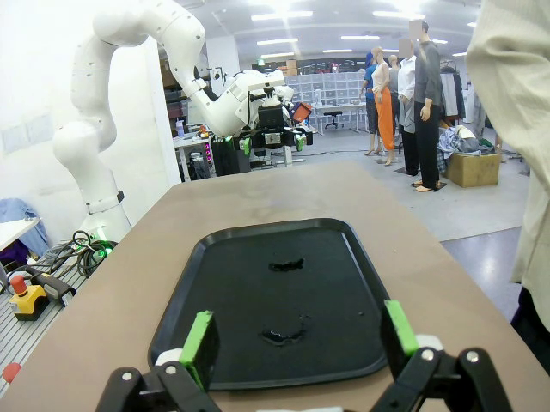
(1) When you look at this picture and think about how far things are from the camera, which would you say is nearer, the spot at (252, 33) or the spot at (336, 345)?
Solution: That's the spot at (336, 345).
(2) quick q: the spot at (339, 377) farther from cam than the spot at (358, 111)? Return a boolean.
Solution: false
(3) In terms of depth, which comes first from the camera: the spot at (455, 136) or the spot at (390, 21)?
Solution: The spot at (455, 136), by the look of it.
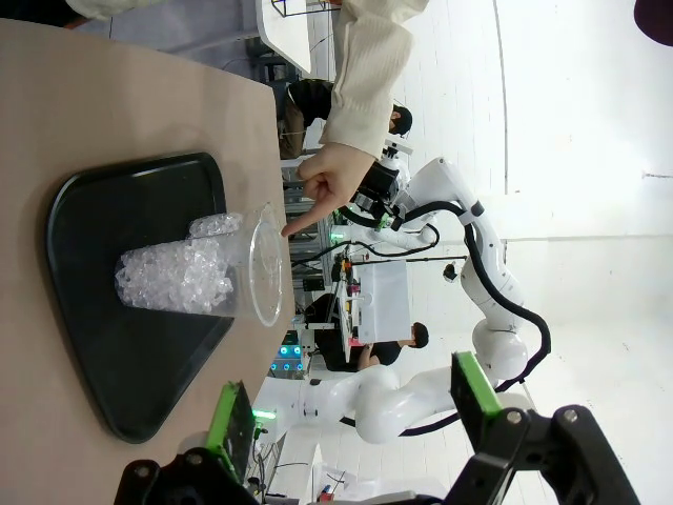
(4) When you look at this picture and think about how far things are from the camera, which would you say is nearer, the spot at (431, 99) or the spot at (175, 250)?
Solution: That's the spot at (175, 250).
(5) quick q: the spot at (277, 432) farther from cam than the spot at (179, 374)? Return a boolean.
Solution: true
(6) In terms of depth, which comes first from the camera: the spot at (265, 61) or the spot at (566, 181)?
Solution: The spot at (265, 61), by the look of it.
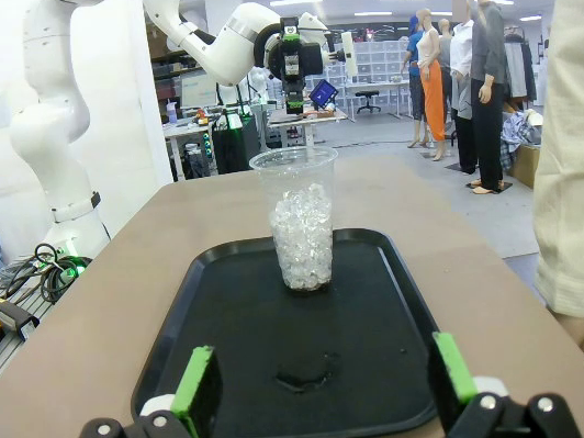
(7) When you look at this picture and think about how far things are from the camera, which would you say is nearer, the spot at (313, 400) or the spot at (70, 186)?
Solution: That's the spot at (313, 400).
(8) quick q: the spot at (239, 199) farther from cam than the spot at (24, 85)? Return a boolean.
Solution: false
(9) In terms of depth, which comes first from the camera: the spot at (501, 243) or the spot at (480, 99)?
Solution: The spot at (501, 243), by the look of it.
